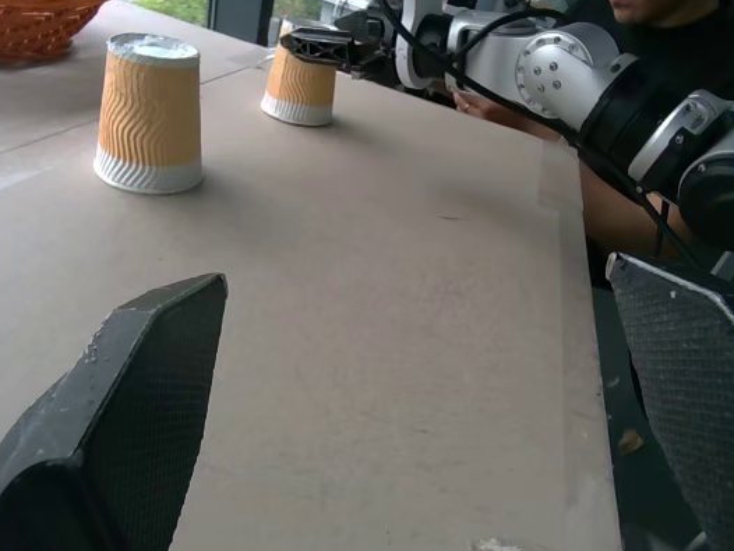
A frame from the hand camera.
Operator: What's the depth to the spot at pixel (427, 81)?
A: 127 mm
B: 241 mm
C: 67 mm
D: 457 mm
Robot: D
Operator: Which has the lower depth value, the spot at pixel (201, 219) or the spot at pixel (18, 348)?
A: the spot at pixel (18, 348)
B: the spot at pixel (201, 219)
Robot: A
Operator: Looking at this photo, what's the depth of the spot at pixel (726, 507)?
A: 69 mm
B: 418 mm
C: 230 mm
D: 126 mm
Robot: A
Operator: I want to know how far the spot at pixel (21, 426) is from the camera.
A: 114 mm
B: 61 mm
C: 212 mm
D: 394 mm
Robot: B
Operator: The spot at pixel (496, 183) vs the spot at pixel (170, 420): is the first one farther from the camera?
A: No
B: Yes
Robot: B
